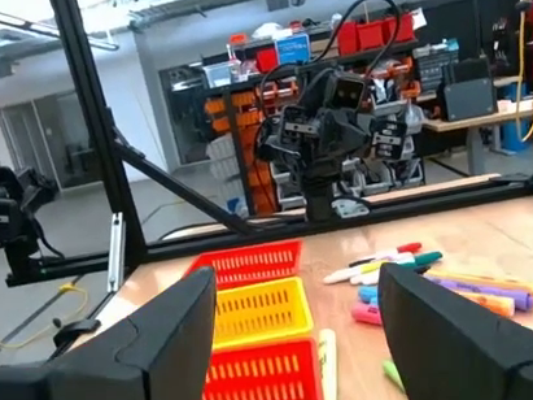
How far are the pincers' tips from the purple marker at (524, 299), in millimetres? No need to be exact. Tell me briefly.
Answer: The purple marker at (524, 299) lies roughly 399 mm from the fingertips.
